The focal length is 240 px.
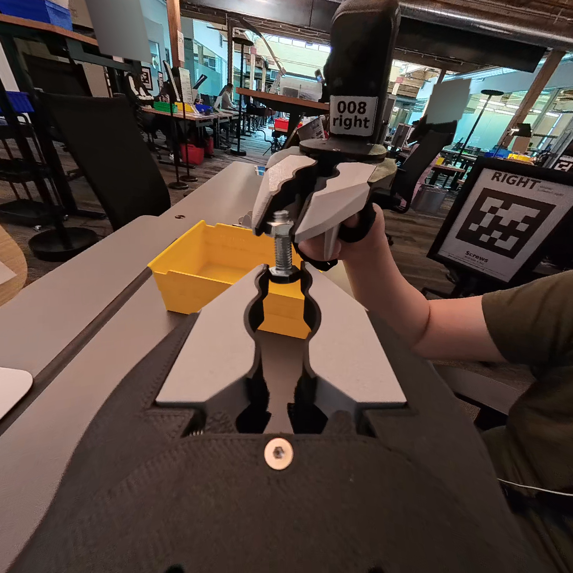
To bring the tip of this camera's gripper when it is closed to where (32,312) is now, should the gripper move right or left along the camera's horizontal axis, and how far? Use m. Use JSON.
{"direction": "left", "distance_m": 0.418}

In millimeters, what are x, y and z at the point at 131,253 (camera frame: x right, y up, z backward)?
(-371, 79, -577)

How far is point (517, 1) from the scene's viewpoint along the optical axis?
3.979 meters

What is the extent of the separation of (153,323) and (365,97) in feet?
1.403

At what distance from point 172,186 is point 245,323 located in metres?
3.599

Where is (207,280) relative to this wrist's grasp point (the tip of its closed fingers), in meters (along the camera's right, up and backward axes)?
(-0.123, -0.004, -0.221)

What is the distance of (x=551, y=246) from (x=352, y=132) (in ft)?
2.341

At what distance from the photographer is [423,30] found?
454.9 centimetres

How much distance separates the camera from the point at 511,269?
67.4cm

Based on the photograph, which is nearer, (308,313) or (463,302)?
(308,313)

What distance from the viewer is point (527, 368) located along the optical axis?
58.56 inches

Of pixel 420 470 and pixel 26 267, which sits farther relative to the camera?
pixel 26 267

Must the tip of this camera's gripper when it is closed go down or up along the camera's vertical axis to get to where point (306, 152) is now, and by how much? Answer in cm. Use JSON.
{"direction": "up", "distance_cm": 9.4}

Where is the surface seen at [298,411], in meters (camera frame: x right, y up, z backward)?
(0.016, -0.168, -0.322)

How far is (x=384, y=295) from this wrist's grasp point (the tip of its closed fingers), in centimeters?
24.7

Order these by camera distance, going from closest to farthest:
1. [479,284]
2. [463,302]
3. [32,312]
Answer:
[463,302], [32,312], [479,284]

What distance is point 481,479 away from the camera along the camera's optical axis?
49 mm

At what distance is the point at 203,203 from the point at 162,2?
6949 mm

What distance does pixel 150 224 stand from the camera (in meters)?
0.710

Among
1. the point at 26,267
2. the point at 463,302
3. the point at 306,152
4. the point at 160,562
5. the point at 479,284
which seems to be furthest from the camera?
the point at 479,284

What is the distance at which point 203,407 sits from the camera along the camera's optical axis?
6.3cm

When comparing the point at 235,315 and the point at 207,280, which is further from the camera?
the point at 207,280

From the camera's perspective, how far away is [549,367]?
0.317 metres

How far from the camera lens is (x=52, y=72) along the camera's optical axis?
2.230 metres

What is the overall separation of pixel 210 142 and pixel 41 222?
12.538ft

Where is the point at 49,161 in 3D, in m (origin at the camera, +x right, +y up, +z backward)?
(-1.810, 0.955, -1.835)

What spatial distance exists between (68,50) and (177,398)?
255.8cm
